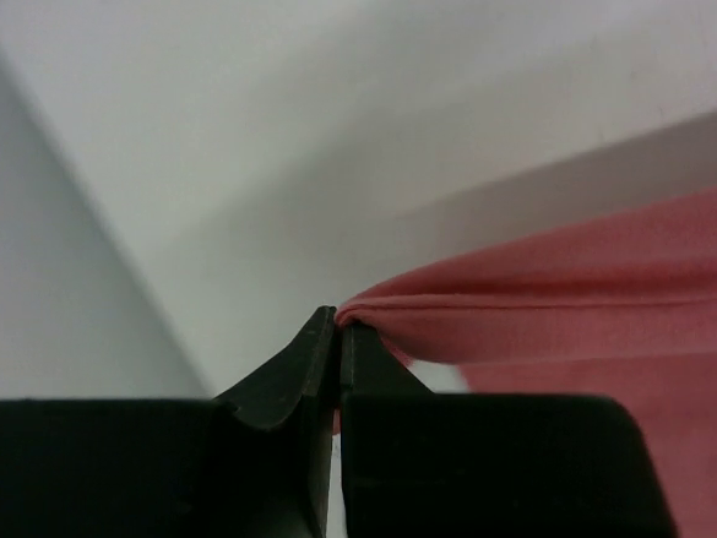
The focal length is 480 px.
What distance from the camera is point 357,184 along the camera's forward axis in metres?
0.202

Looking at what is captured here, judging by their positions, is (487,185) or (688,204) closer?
(688,204)

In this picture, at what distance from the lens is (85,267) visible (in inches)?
15.00

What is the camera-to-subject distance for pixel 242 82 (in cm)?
20.9

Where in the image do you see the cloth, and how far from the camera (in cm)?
(553,298), 13.9 cm

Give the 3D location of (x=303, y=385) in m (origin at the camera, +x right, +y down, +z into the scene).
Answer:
(-0.010, 0.021, 0.085)

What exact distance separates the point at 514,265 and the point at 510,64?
0.226ft

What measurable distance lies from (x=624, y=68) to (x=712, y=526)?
0.572 feet

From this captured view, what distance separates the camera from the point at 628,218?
0.453 ft

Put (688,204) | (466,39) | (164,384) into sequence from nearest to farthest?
1. (688,204)
2. (466,39)
3. (164,384)

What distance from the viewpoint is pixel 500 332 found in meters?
0.140

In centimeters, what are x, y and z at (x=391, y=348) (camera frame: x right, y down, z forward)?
(0.9, 2.2, 13.4)

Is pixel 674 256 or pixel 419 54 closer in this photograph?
pixel 674 256

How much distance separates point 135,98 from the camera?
0.244m

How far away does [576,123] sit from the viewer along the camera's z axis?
15.5cm

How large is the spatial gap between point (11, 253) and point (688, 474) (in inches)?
16.63

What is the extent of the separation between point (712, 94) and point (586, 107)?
0.109ft

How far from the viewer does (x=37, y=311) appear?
34.9 centimetres
